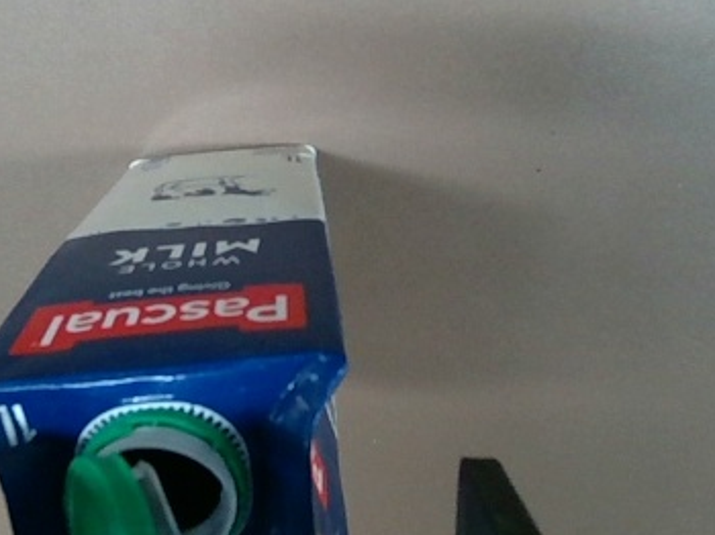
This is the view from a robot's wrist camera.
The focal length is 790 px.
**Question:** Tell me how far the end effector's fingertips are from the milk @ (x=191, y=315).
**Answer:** It's 1.6 inches.

